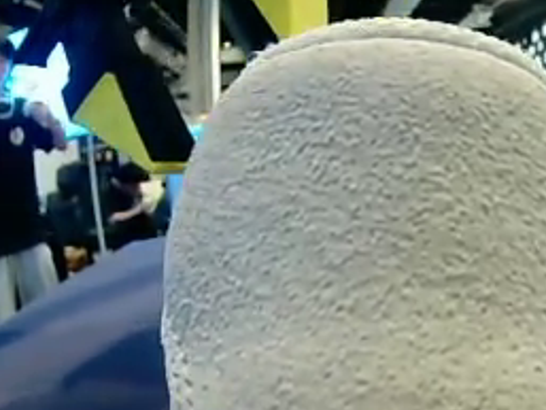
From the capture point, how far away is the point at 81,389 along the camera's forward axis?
0.816 ft

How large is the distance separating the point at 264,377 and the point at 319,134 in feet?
0.108

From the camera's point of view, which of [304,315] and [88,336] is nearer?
[304,315]

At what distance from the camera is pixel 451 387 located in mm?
47

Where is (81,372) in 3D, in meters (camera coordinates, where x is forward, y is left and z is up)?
(0.275, 0.138, -0.103)

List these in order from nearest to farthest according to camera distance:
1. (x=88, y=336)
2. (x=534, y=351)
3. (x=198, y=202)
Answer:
(x=534, y=351) → (x=198, y=202) → (x=88, y=336)

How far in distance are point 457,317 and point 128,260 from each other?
73.2cm

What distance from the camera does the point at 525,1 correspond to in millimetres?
5922

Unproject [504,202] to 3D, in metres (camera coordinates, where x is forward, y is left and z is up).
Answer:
(0.053, -0.029, 0.001)

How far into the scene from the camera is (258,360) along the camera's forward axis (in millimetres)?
56

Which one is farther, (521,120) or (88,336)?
(88,336)

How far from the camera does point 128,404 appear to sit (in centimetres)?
22.0

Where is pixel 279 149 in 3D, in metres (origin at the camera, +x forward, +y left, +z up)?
(0.063, -0.001, 0.008)

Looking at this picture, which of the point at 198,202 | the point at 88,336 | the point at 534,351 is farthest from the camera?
the point at 88,336

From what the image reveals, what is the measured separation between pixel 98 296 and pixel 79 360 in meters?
0.206

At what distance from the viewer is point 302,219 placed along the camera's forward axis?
0.059 meters

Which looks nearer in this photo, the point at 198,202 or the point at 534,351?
the point at 534,351

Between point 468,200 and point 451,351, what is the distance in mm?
19

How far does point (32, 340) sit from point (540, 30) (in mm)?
7823

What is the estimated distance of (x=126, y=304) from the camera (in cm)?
43.2

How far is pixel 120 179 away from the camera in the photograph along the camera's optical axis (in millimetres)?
3881

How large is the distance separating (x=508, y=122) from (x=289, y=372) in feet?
0.148

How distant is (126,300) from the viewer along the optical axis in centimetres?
45.2
